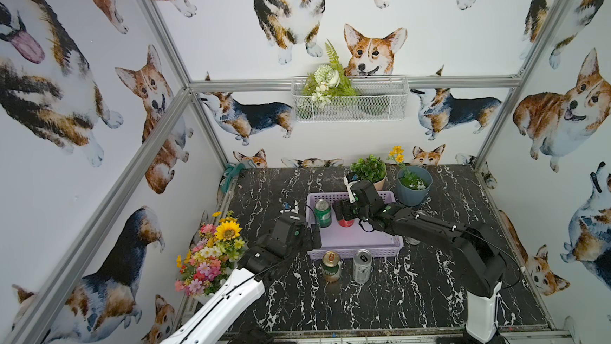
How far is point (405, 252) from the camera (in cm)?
96.4
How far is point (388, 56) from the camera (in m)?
0.899
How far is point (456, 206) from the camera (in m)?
1.101
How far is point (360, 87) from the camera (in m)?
0.933
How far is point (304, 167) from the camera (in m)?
1.265
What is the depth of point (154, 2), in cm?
75.7
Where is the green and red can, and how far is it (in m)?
(331, 264), 0.824 m
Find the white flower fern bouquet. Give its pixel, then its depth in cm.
(327, 81), 79.6 cm
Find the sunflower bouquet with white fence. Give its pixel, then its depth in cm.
(218, 250), 77.9 cm
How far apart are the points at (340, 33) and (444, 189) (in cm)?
75.1
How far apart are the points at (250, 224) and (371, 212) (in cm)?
56.1
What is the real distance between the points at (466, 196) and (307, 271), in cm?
74.2
